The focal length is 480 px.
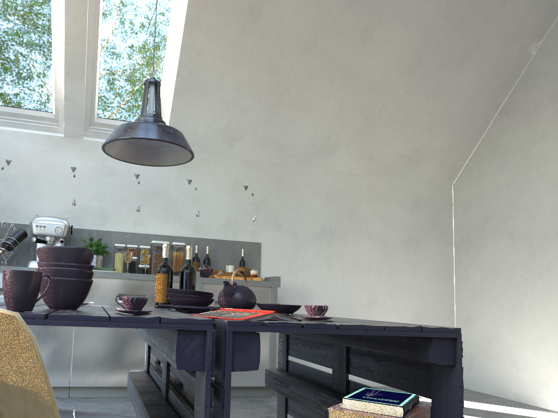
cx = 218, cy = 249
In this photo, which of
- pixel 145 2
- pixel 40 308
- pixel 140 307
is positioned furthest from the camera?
pixel 145 2

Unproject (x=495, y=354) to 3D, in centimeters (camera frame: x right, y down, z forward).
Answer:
(285, 109, 496)

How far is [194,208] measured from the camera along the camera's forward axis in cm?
486

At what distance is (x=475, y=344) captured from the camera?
5217mm

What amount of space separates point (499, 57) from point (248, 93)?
252 cm

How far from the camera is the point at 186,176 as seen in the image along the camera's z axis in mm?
4870

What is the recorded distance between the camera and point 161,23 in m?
4.21

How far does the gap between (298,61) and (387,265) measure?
95.9 inches

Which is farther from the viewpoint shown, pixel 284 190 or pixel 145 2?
pixel 284 190

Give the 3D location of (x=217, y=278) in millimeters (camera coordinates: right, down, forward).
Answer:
(-29, 262, 4262)

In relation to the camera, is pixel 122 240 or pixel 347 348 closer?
pixel 347 348

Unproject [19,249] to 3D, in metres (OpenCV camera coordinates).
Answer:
(-1.85, 0.00, 4.38)

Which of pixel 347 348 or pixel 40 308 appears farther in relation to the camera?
pixel 347 348

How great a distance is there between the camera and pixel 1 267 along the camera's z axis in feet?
12.5

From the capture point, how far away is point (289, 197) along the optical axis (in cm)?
514

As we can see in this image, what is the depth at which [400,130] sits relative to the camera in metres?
5.09

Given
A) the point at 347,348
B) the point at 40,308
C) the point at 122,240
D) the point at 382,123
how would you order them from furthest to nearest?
1. the point at 382,123
2. the point at 122,240
3. the point at 347,348
4. the point at 40,308

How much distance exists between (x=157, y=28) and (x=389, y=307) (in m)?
3.73

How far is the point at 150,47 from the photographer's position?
4323mm

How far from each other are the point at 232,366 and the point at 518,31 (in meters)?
4.92

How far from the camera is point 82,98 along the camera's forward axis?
438 centimetres

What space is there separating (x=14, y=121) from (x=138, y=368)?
2594 millimetres

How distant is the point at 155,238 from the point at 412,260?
2948 mm
